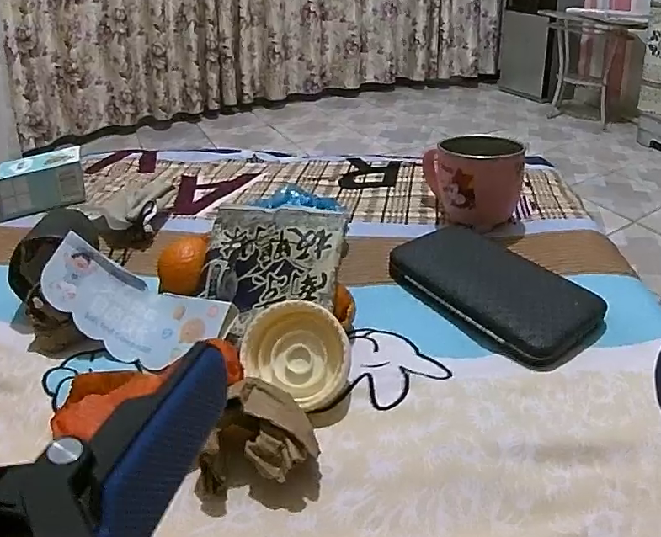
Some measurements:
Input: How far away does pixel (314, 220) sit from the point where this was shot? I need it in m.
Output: approximately 0.34 metres
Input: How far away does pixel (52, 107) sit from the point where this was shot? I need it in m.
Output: approximately 2.09 metres
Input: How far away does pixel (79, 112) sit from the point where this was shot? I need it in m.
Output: approximately 2.19 metres
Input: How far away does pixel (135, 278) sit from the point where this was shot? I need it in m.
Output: approximately 0.34 metres
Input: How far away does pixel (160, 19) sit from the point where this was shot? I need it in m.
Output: approximately 2.13 metres
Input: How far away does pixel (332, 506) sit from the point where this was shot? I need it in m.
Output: approximately 0.23 metres
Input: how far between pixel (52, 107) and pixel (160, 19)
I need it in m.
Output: approximately 0.65 metres
